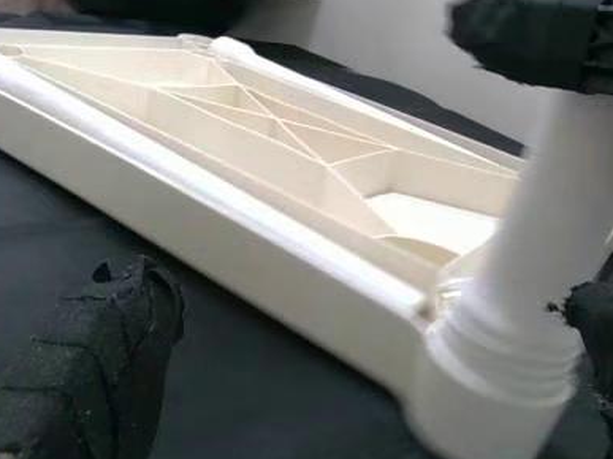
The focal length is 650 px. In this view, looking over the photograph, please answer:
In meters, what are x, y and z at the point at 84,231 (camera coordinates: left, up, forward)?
(0.115, -0.001, 0.338)

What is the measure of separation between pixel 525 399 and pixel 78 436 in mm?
187

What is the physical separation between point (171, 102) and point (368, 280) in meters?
0.248

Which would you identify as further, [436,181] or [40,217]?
[436,181]

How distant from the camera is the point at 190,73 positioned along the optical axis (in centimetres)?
61.2

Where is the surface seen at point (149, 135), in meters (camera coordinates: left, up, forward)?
(0.088, 0.054, 0.365)

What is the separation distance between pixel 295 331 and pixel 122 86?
0.868 ft

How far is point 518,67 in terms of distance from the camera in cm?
18.8

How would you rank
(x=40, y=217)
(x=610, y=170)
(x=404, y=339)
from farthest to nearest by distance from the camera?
(x=40, y=217) > (x=404, y=339) > (x=610, y=170)

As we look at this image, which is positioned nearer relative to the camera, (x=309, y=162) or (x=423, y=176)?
(x=309, y=162)

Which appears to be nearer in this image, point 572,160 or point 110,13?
point 572,160

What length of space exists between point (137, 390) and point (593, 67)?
14.8 cm

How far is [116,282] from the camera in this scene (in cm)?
9.5

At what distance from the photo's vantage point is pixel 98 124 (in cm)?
36.4

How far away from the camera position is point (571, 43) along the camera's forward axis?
0.565ft

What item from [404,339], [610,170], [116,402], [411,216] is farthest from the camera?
[411,216]

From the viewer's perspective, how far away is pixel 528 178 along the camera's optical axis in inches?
7.71

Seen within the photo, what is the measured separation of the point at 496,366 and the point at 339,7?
821mm

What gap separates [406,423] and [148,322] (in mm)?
185

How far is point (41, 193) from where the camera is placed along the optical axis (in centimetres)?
36.4

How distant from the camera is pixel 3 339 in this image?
0.250 m

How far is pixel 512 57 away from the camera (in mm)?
188

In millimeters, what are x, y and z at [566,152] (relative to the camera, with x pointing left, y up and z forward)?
(-76, 23, 183)
